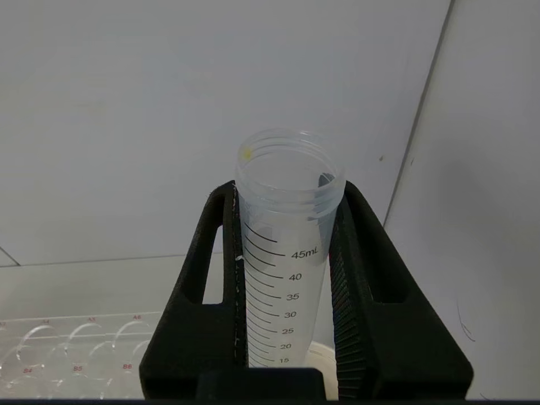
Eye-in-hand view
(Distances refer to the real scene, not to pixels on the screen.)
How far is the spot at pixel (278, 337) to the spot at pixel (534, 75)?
0.160 m.
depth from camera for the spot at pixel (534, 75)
0.153 m.
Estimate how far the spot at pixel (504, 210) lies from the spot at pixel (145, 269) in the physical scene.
0.328 m.
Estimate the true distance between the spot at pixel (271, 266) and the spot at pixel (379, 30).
0.162 m.
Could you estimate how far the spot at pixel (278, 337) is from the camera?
0.183 m.
